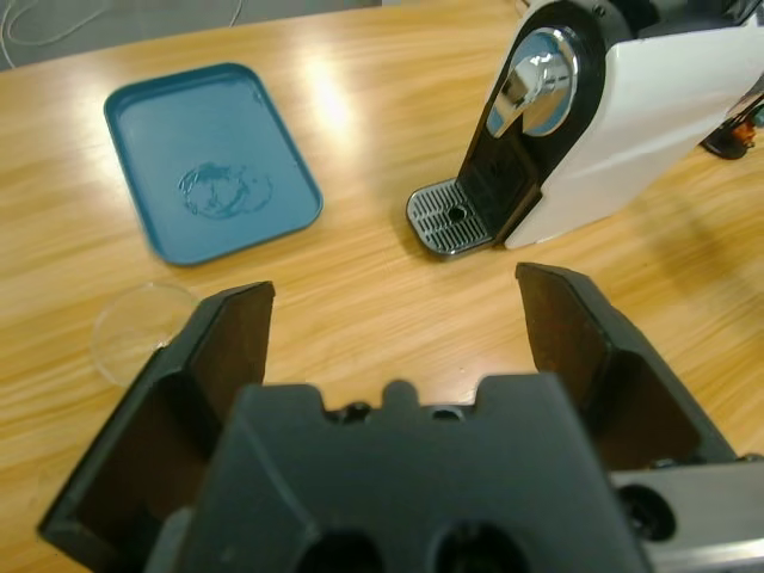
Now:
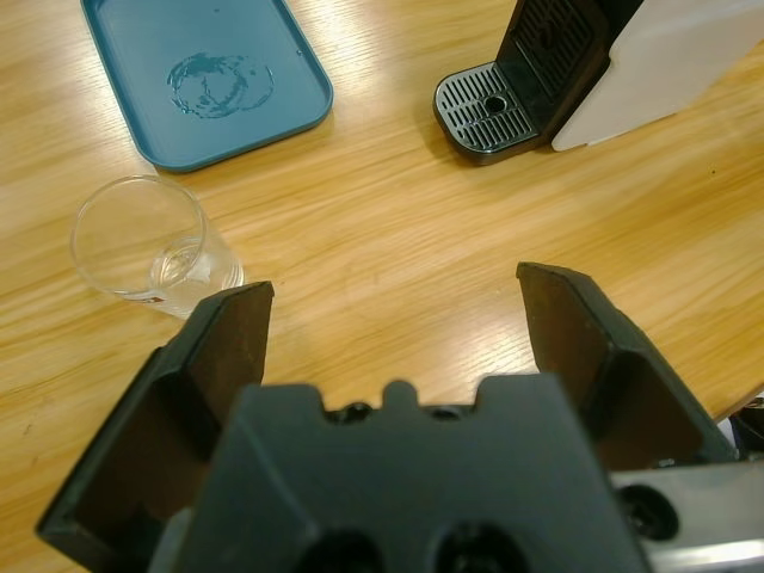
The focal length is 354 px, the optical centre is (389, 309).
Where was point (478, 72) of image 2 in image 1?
[443, 186]
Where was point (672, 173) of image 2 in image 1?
[609, 266]
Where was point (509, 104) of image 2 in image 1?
[468, 213]
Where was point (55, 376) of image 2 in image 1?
[59, 451]
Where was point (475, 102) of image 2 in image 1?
[440, 211]
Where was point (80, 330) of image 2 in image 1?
[85, 408]
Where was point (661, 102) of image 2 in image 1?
[595, 210]
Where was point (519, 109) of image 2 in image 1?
[477, 217]
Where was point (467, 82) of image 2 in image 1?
[434, 195]
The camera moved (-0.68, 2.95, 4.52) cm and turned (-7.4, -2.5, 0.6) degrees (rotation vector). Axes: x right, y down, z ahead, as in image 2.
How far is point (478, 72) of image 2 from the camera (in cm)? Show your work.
In image 1: (443, 186)
Lens distortion: small
With the camera's turn undone = (443, 186) rotated by (7.4, 2.5, -0.6) degrees = (461, 130)
Shift in y = 130 − 72 = 58 px
Pixels from centre = 130 − 309 = -179 px
Depth = (focal length × move down − pixels from centre × move ahead) ÷ shift = (354 × 2.95 − (-179) × 4.52) ÷ 58 = (1044.3 − (-809.08)) ÷ 58 = 1853.38 ÷ 58 = 32.0 cm
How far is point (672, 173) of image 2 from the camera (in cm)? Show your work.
In image 1: (609, 266)
Lens distortion: small
With the camera's turn undone = (609, 266) rotated by (7.4, 2.5, -0.6) degrees = (636, 214)
Shift in y = 214 − 173 = 41 px
Pixels from centre = 214 − 309 = -95 px
Depth = (focal length × move down − pixels from centre × move ahead) ÷ shift = (354 × 2.95 − (-95) × 4.52) ÷ 41 = (1044.3 − (-429.4)) ÷ 41 = 1473.7 ÷ 41 = 35.9 cm
